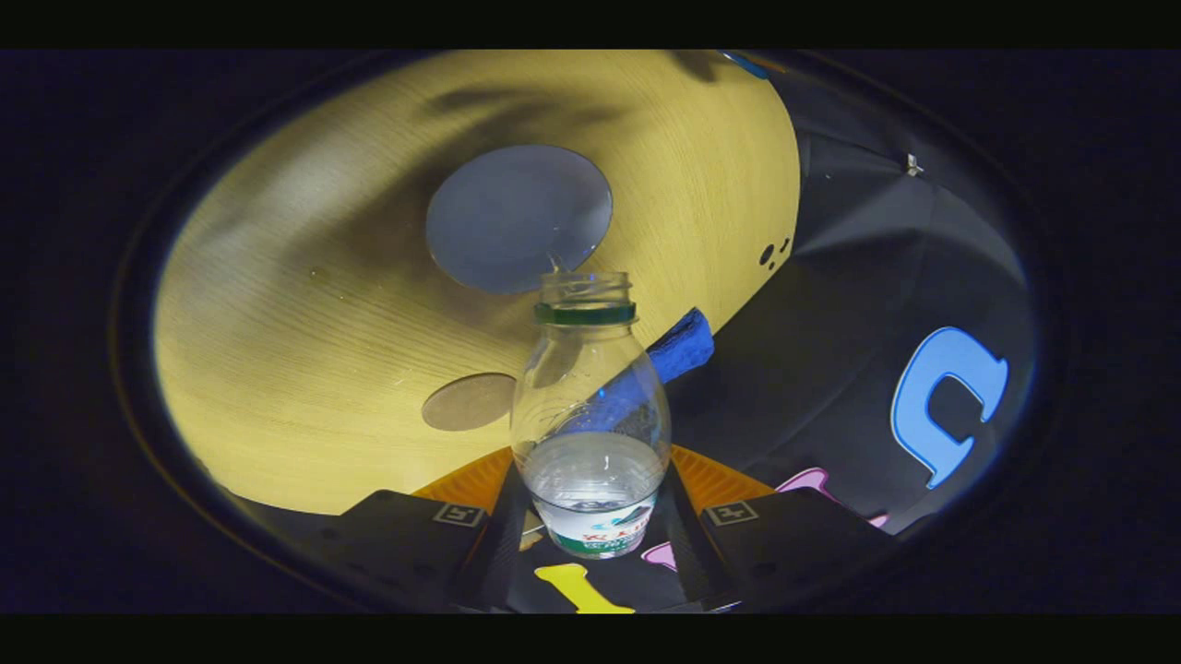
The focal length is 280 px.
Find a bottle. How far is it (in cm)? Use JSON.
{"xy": [592, 432], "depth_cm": 9.4}
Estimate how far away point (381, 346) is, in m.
0.161
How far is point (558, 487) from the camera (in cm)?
9.6
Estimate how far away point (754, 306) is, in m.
0.497
